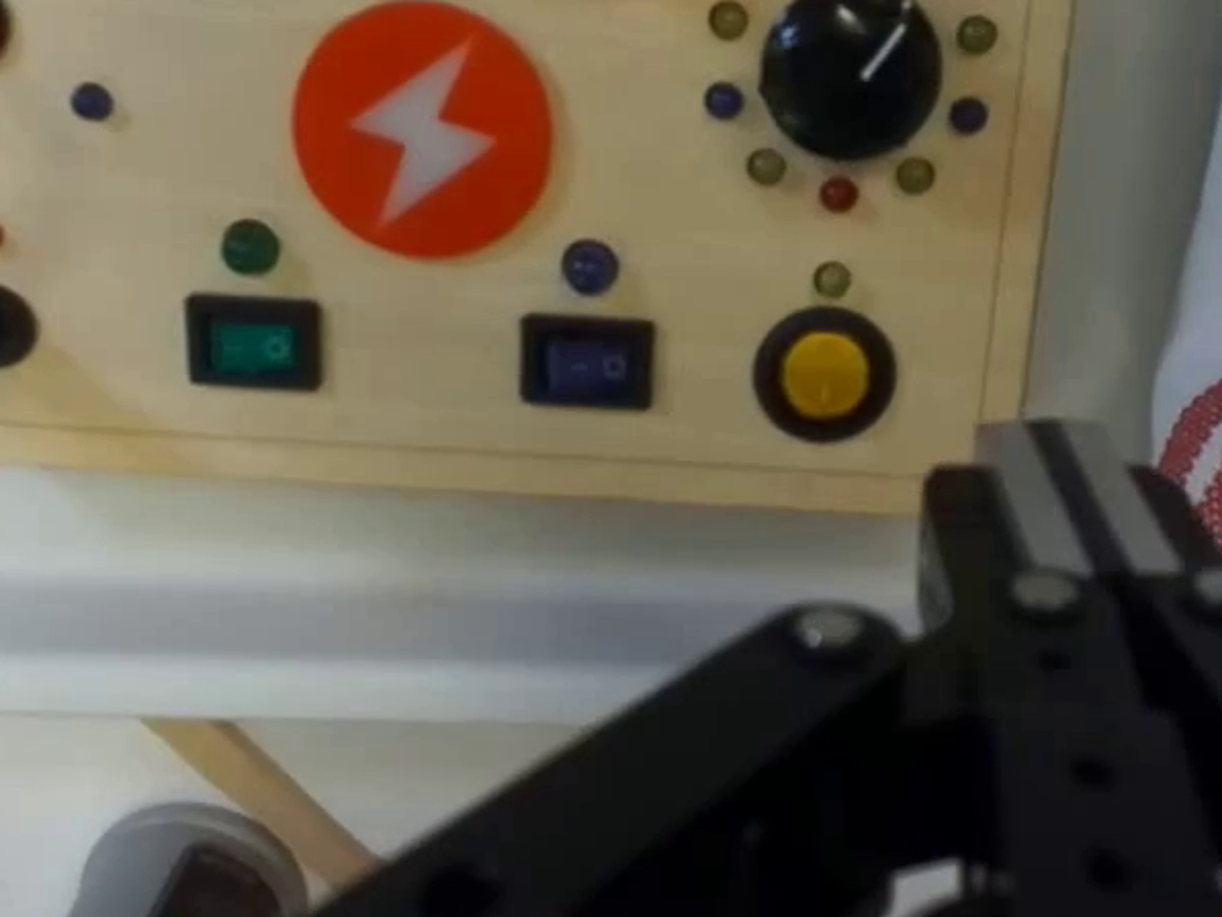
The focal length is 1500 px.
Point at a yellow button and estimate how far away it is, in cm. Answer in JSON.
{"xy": [827, 361], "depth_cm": 23.8}
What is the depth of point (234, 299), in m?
0.238
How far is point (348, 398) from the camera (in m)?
0.244
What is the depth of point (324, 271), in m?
0.238
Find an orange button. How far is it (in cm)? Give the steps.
Pixel: (418, 95)
Edge pixels: (293, 129), (551, 129)
Size in pixels = 551 − 293 = 258 px
Real size ≈ 3.9 cm
Depth = focal length × real size ÷ size in pixels = 1500 × 3.9 ÷ 258 = 22.7 cm
